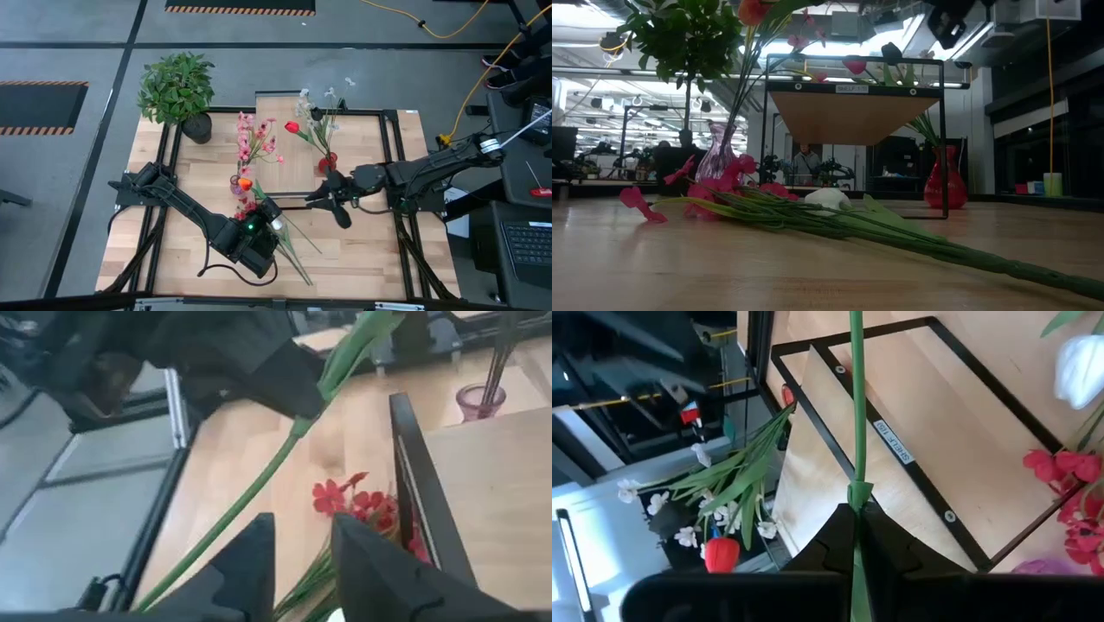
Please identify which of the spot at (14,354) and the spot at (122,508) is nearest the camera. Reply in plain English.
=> The spot at (14,354) is closer to the camera.
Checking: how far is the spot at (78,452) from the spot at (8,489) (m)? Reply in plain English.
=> I get 0.452 m.
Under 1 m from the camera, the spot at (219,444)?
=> yes
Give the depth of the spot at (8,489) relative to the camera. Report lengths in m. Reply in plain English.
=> Roughly 2.295 m from the viewpoint.
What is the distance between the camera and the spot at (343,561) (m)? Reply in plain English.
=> The spot at (343,561) sits about 0.098 m away.
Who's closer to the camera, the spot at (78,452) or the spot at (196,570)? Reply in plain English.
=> The spot at (196,570) is the nearer one.
